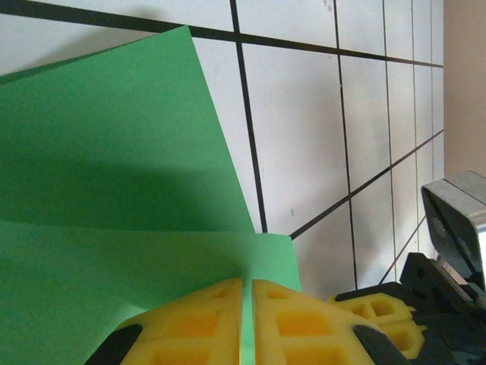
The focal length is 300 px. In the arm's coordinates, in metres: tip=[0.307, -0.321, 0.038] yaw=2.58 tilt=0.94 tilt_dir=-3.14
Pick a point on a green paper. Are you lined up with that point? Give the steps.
Green paper: at (73, 281)
Where the gripper would land, going straight down: (190, 275)
Offset right in the image ≈ -0.041 m
Offset up in the image ≈ 0.009 m
Image right, in the arm's axes = (cos(yaw), sin(yaw)) = (cos(2.58), sin(2.58)) = (-0.846, 0.533)
Image up, in the arm's axes = (-sin(yaw), cos(yaw)) = (-0.533, -0.846)
Move = offset right × image right + offset up × image up = -0.041 × (-0.846, 0.533) + 0.009 × (-0.533, -0.846) = (0.030, -0.029) m
Goal = tip + move = (0.307, -0.321) + (0.030, -0.029) = (0.337, -0.350) m
Distance to move = √(0.030² + (-0.029)²) = 0.042 m
Lined up (within 0.02 m)? 0.042 ≥ 0.02, so no
